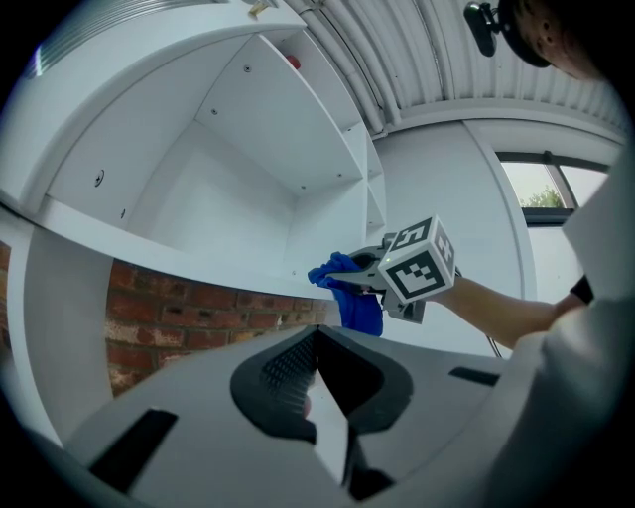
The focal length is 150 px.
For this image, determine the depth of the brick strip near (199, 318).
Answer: 0.298 m
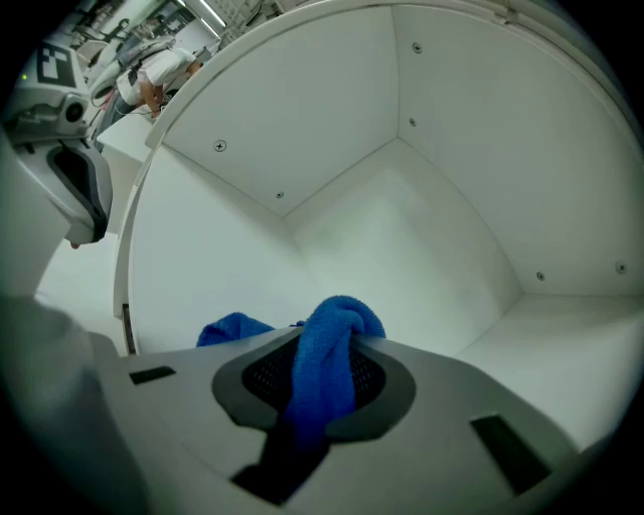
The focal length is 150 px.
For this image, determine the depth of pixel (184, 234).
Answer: 0.090 m
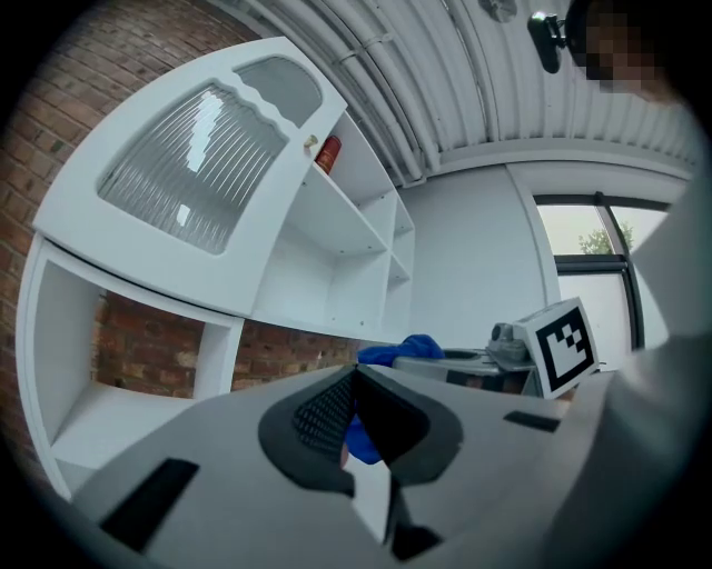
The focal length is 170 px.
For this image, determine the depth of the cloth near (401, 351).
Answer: 0.173 m
